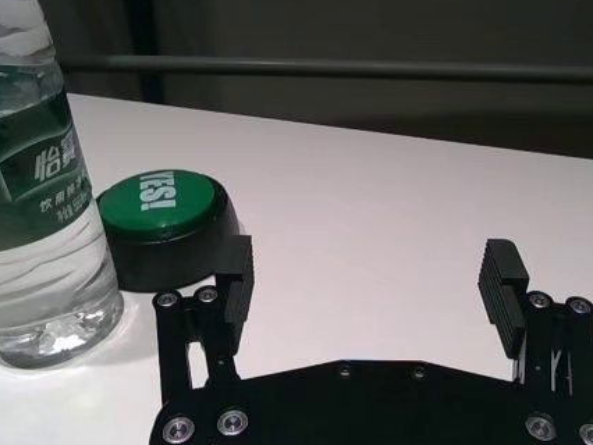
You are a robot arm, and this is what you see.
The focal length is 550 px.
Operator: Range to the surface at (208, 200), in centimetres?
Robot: 28.4
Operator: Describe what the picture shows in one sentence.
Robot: A black two-fingered gripper is open over a white table, with a clear bottle with a green label and a green-topped button marked "YES!" on the left.
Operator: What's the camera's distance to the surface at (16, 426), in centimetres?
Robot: 23.4
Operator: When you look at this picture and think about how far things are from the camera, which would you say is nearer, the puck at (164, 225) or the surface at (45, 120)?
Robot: surface at (45, 120)
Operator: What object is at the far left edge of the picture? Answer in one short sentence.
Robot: It is a clear plastic water bottle.
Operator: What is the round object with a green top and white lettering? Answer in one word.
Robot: Button
